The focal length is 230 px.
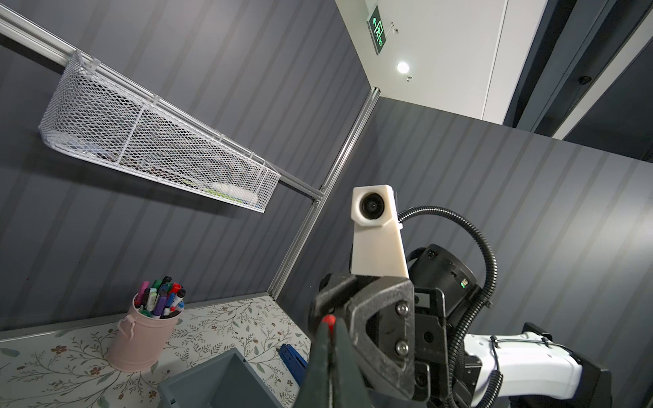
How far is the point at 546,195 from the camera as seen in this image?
2.207 ft

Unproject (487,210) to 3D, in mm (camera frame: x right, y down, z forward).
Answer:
(515, 21, 731)

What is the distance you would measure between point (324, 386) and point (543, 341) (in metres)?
0.393

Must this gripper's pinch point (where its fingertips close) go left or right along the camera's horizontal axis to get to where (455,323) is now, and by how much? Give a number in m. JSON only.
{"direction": "right", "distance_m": 0.118}

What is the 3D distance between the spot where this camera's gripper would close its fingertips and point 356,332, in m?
0.022

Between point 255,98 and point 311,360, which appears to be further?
point 255,98

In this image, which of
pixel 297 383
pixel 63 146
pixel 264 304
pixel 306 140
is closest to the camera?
pixel 63 146

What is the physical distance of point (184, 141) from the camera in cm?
43.3

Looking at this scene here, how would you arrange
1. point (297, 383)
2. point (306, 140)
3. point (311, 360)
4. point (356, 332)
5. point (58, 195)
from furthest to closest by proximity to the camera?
1. point (306, 140)
2. point (297, 383)
3. point (58, 195)
4. point (356, 332)
5. point (311, 360)

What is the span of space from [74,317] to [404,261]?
0.714 m

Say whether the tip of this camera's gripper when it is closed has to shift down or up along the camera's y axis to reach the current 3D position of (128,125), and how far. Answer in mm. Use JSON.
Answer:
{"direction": "up", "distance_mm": 166}

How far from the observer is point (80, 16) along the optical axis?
33.6cm

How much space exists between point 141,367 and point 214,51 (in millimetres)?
630

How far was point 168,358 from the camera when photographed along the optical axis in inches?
20.31

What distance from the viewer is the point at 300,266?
1.008 metres

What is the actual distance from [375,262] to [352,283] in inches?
0.93

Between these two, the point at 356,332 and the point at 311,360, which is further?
the point at 356,332

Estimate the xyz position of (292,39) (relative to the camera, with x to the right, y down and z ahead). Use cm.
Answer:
(-9.1, -40.7, 60.8)

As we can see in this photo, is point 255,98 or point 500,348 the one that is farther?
point 255,98

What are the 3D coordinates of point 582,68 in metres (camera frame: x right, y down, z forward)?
(2.310, -1.148, 2.066)

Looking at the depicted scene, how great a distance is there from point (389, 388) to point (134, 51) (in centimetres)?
56.9

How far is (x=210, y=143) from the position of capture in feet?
1.422

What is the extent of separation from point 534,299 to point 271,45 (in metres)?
0.956

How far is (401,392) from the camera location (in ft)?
0.407

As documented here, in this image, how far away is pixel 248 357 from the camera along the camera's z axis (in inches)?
24.93

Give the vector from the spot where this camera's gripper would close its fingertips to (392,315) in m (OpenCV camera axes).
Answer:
(0.040, 0.014, 0.046)

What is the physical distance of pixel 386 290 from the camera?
0.136 metres
